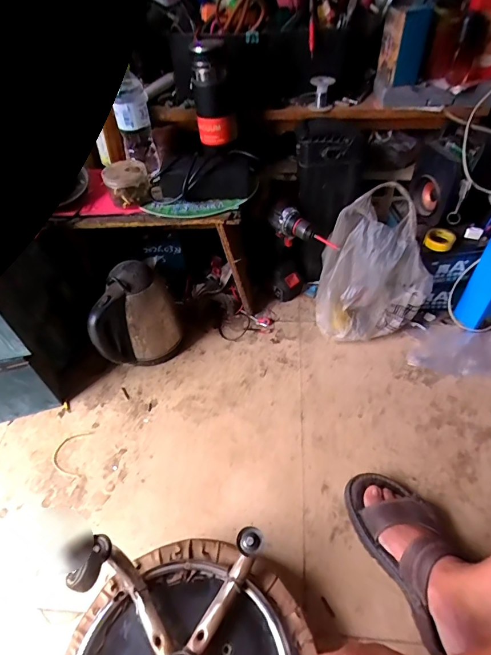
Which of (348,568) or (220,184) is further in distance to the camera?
(220,184)

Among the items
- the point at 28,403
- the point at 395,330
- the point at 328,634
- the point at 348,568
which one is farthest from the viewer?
the point at 395,330

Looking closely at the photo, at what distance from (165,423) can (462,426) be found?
0.591m

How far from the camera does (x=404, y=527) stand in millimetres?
600

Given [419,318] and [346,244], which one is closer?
[346,244]

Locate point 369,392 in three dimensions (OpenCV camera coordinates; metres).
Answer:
(0.259, 0.137, 0.833)

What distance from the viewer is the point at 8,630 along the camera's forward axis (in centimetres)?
60.4

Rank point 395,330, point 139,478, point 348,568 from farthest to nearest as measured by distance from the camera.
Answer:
point 395,330, point 139,478, point 348,568

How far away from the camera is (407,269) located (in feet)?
2.655

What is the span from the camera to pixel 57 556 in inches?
26.00

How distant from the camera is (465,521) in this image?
670mm

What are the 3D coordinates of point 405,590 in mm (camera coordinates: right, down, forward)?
(236, 388, 589)

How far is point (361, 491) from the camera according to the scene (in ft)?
2.200

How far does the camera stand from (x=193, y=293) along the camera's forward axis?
1010 millimetres

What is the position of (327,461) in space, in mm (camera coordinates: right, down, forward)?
(154, 249, 742)

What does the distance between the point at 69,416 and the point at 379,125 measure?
94.3cm

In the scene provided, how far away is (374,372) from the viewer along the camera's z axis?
868 mm

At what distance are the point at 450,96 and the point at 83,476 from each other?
3.513 ft

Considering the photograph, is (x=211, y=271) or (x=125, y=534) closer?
(x=125, y=534)

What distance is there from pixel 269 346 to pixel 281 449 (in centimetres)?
25.6

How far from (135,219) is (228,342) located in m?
0.342

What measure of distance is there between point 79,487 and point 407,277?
0.763 meters

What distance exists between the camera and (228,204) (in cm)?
80.5
